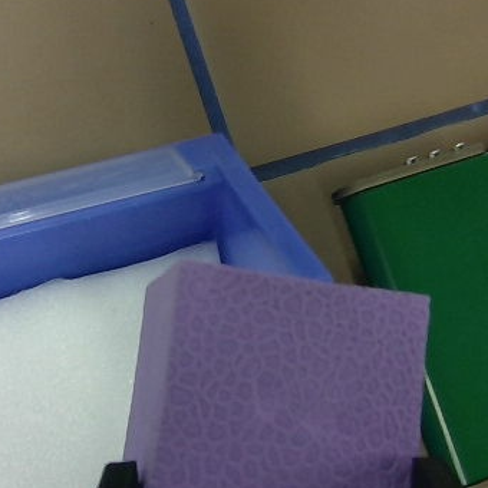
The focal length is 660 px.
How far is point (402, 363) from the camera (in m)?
0.149
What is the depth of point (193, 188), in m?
0.322
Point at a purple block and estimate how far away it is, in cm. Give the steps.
Pixel: (283, 412)
Opposite edges: (133, 405), (421, 418)
Size in pixels = √((421 - 133)² + (418 - 405)²) = 288 px
Real size ≈ 6.6 cm
Depth = focal length × real size / size in pixels = 660 × 6.6 / 288 = 15.1 cm
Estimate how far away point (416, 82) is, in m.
0.425
